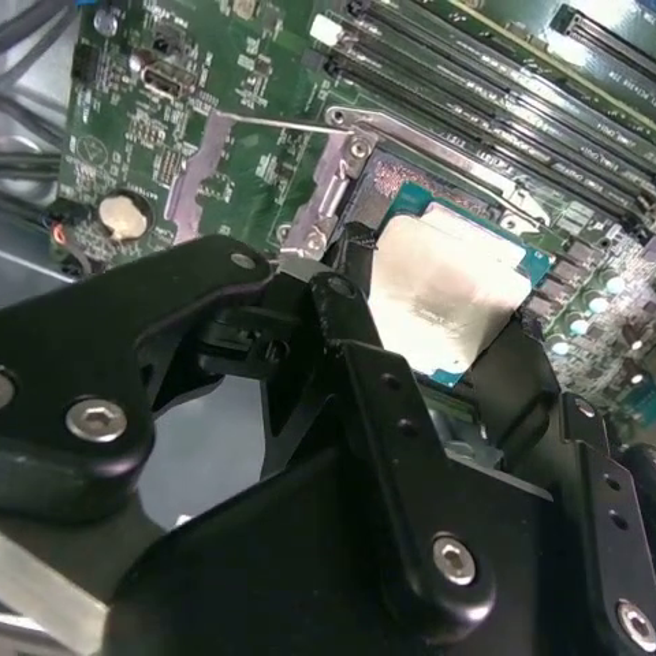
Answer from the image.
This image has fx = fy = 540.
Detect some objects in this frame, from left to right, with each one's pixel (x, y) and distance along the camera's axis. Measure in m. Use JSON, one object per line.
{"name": "black cable", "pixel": [71, 245], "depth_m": 0.244}
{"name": "black memory slot", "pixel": [412, 103], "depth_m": 0.204}
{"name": "black memory slot", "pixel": [565, 160], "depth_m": 0.216}

